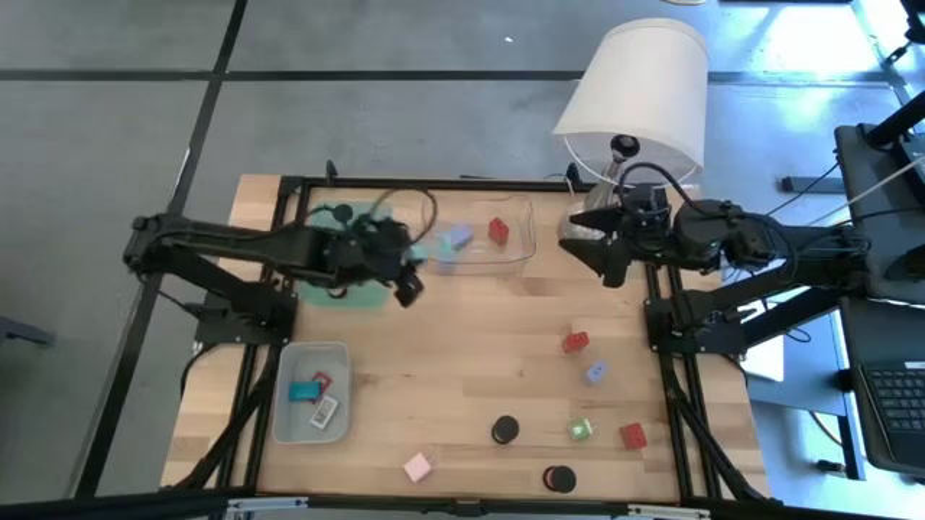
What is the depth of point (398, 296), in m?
0.784
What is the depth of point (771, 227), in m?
0.628
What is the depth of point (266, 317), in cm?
91.5
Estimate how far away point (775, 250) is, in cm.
60.8
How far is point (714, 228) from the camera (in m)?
0.554
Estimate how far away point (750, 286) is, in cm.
83.7
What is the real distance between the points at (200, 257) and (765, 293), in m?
0.990
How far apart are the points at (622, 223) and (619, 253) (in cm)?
13.7
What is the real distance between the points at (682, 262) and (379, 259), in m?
0.426
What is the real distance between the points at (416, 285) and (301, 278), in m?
0.185
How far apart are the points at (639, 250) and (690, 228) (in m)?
0.098
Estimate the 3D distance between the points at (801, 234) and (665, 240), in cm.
19.8
